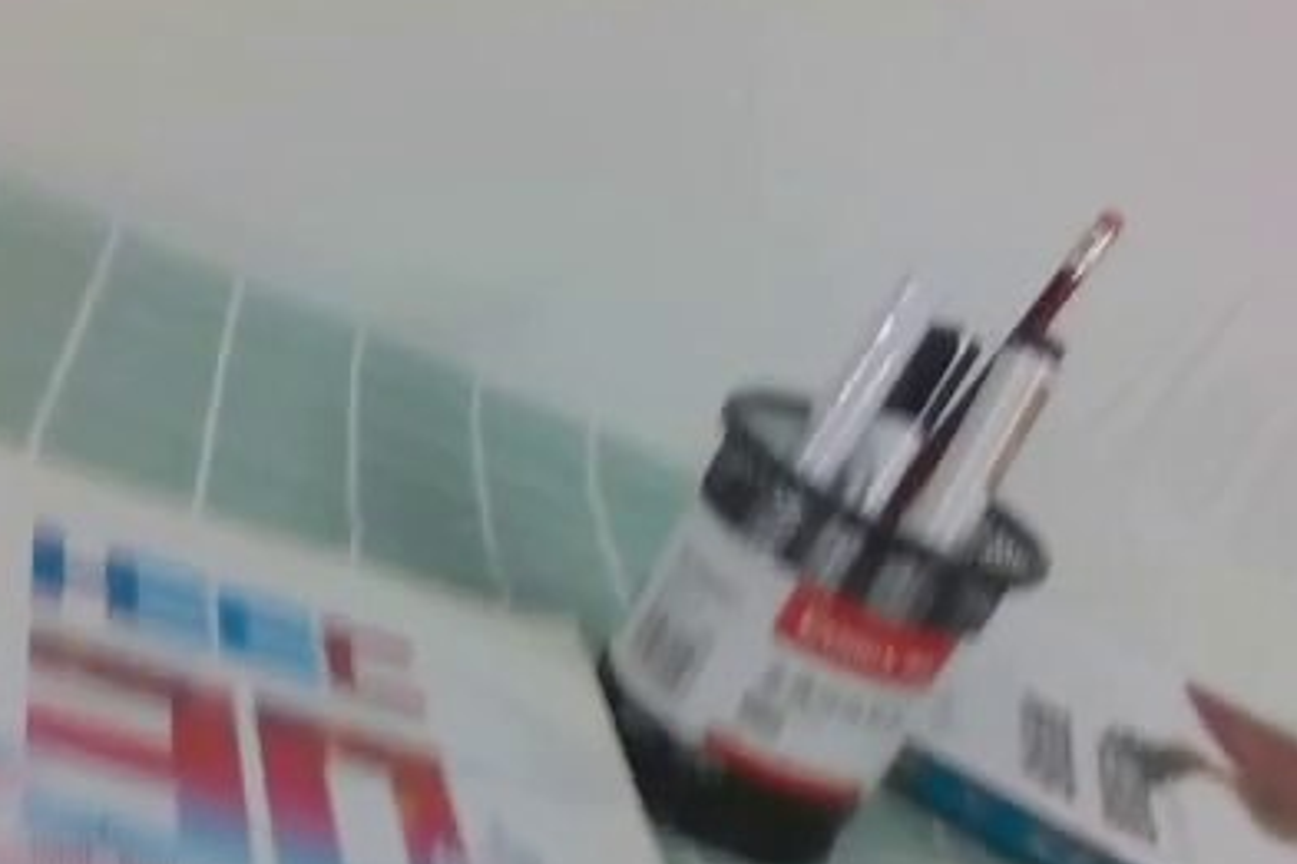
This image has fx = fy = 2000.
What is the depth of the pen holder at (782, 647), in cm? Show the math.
Real size ≈ 9.9 cm
Edge pixels: (694, 837), (869, 518)
Size in the image = √((869 - 694)² + (837 - 518)²) = 364 px
Depth = focal length · real size / size in the image = 2000 · 9.9 / 364 = 54.4 cm
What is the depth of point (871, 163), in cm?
76.4
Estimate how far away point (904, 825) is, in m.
0.63
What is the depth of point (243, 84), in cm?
75.3
